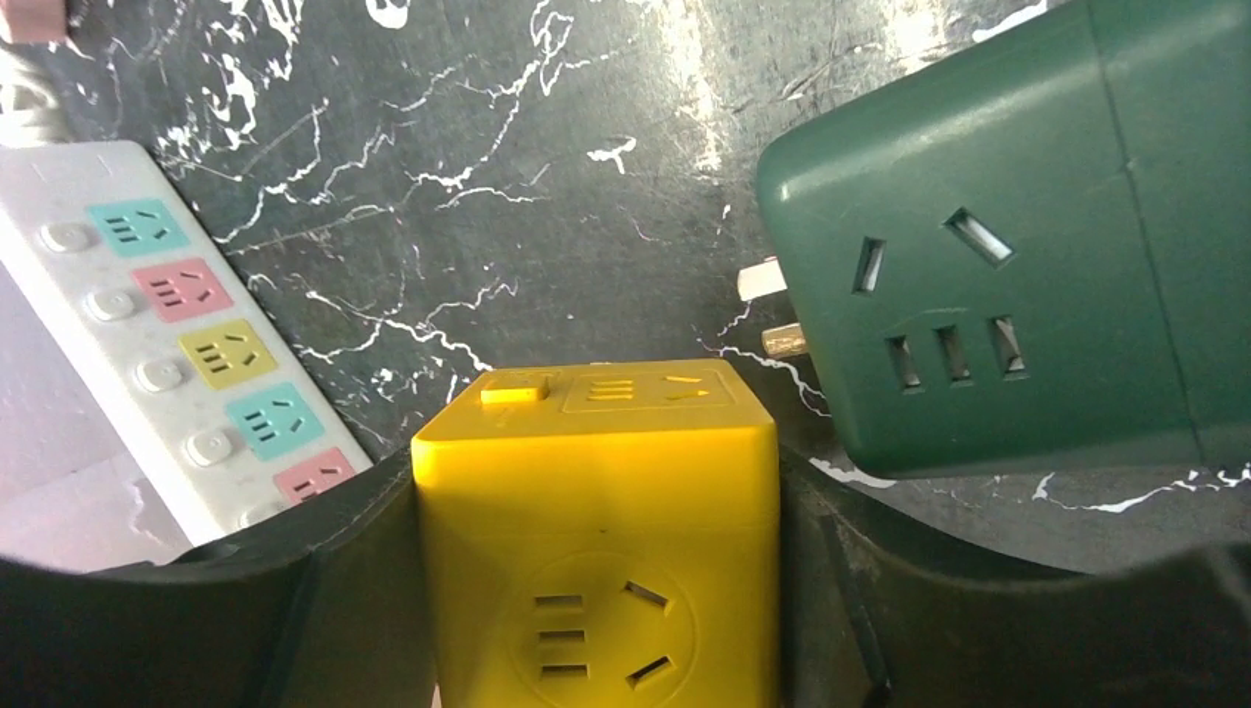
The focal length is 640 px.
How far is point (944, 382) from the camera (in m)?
0.09
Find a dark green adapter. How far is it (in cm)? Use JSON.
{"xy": [1005, 251], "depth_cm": 7.6}
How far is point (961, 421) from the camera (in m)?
0.09
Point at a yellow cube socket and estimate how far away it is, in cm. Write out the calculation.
Position in the image: (598, 590)
Edge pixels: (424, 533), (778, 533)
Size in pixels = 778 - 424 = 354 px
Real size ~ 5.5 cm
Depth = focal length * real size / size in pixels = 640 * 5.5 / 354 = 9.9 cm
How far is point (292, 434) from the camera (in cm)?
30.6
